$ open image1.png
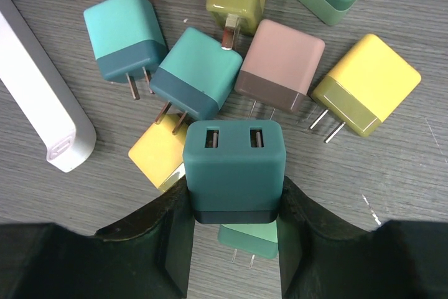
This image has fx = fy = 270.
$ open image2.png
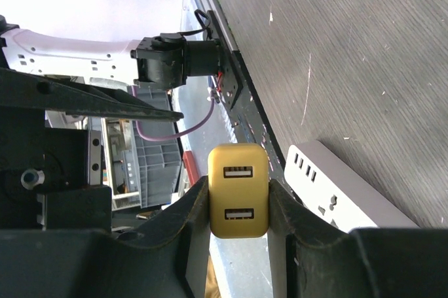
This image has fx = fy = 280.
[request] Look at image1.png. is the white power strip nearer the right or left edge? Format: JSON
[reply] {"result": "left"}
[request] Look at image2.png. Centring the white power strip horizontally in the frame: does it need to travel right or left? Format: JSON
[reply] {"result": "left"}
